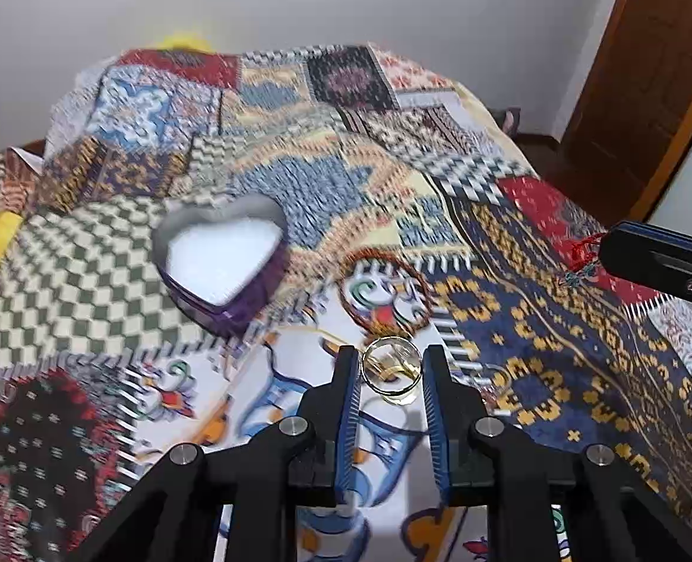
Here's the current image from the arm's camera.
Input: Along the viewing direction, how far away is pixel column 357, row 10? No need to be exact.
Output: 112cm.
Input: Could you tell me how far apart pixel column 508, row 492 and pixel column 218, row 323 really are? No need to be exact.
Output: 19cm.
Input: In terms of depth, which comes first from the camera: pixel column 415, row 32 or pixel column 508, row 492?
Output: Pixel column 508, row 492.
Input: what depth is pixel column 363, row 310 at
No need to be exact.
Output: 20cm.
Input: Depth of pixel column 185, row 378 from the viewer? No need to be exact.
Output: 20cm.
Input: As seen in the photo, which lies farther from the camera: pixel column 398, row 490 or pixel column 218, row 323?
Output: Pixel column 218, row 323.
